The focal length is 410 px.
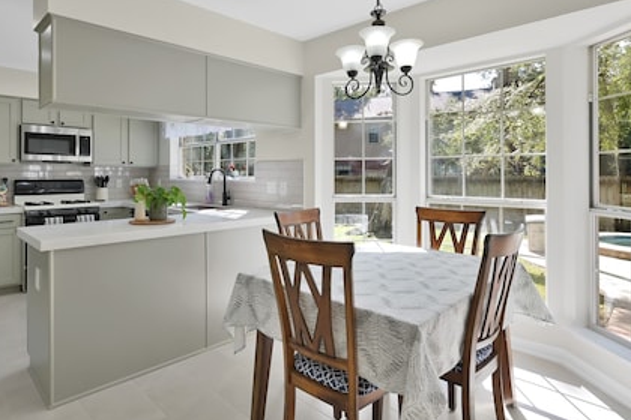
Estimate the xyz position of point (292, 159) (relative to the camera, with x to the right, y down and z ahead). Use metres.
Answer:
(-0.23, -0.47, 3.69)

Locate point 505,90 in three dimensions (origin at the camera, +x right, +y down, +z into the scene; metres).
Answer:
(1.36, -0.88, 3.07)

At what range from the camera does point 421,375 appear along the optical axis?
1.42 metres

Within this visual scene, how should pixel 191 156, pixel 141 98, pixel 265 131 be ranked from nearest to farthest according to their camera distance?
pixel 141 98 → pixel 265 131 → pixel 191 156

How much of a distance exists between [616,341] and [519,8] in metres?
2.04

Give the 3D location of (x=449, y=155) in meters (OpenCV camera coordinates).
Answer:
(1.04, -0.45, 3.34)

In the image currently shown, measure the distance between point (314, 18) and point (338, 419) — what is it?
263cm

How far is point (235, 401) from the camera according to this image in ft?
7.59

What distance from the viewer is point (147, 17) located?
2391 millimetres

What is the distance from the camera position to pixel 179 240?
263cm

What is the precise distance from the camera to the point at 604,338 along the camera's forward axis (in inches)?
109

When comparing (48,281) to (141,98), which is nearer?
(48,281)

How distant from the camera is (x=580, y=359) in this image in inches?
110

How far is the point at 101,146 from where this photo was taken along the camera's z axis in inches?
186

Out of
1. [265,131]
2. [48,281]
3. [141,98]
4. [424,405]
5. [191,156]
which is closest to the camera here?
[424,405]

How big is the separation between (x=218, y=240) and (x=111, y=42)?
148 centimetres

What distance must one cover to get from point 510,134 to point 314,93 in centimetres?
154

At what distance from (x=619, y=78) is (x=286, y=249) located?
230 centimetres

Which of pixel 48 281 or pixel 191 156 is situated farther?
pixel 191 156

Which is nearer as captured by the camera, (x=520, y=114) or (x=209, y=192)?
(x=520, y=114)

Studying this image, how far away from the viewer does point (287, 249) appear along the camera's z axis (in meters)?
1.57

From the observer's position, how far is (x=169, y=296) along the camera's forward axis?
259cm

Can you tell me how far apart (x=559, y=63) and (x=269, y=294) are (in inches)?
94.3
